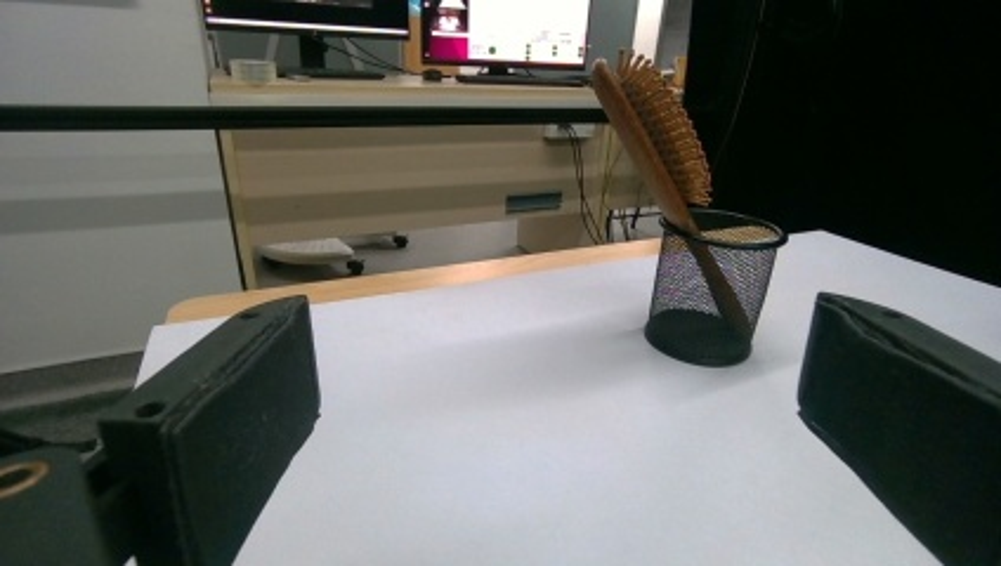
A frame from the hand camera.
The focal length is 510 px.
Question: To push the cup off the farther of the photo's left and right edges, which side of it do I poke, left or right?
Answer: right

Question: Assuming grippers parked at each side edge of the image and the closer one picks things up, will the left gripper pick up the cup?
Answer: no

